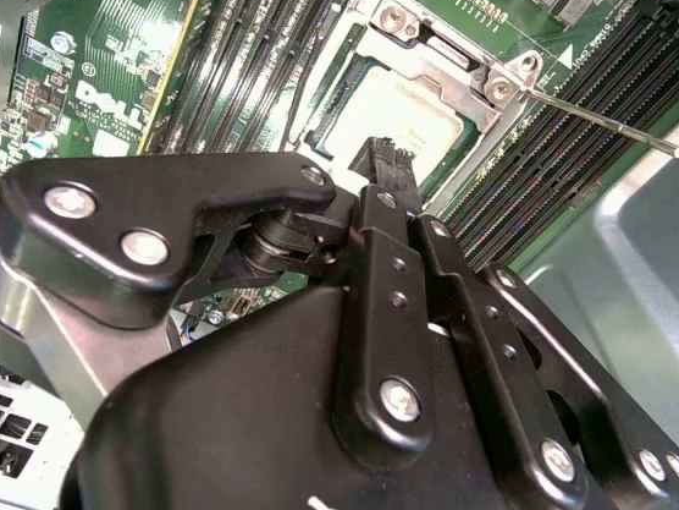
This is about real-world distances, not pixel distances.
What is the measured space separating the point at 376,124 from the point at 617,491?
0.457 ft

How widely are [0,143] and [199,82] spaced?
0.317 feet

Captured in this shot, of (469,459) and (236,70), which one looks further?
(236,70)

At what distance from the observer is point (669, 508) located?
85 millimetres

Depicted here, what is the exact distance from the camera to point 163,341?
7.5cm

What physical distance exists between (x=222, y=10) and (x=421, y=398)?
0.15m

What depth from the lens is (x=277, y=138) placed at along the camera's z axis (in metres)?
0.20

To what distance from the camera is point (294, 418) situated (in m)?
0.07

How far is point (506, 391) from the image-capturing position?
0.08 m

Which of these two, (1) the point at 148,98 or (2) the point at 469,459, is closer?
(2) the point at 469,459

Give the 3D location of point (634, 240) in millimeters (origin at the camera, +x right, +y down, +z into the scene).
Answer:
(115, -6, 186)

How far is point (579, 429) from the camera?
0.10 metres

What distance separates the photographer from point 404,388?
70 millimetres

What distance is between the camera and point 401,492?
6.4cm

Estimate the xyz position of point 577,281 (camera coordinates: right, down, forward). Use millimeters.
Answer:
(99, 11, 199)

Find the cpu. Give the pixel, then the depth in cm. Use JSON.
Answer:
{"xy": [402, 108], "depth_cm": 18.0}

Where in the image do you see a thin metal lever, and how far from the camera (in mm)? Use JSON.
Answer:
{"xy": [605, 122], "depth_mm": 136}

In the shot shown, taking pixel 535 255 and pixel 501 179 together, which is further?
pixel 535 255
